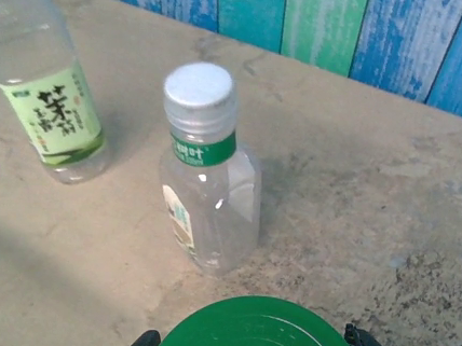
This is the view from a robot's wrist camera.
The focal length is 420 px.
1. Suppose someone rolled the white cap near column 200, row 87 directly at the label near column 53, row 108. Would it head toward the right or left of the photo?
left
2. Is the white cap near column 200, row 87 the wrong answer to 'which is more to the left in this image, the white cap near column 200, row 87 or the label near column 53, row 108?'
yes
